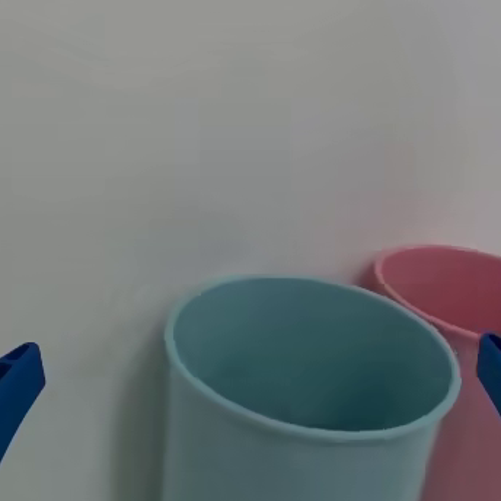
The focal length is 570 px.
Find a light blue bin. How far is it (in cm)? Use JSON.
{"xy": [299, 498], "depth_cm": 26.5}
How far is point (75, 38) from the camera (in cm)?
28.5
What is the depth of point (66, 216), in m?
0.308
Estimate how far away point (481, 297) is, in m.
0.502
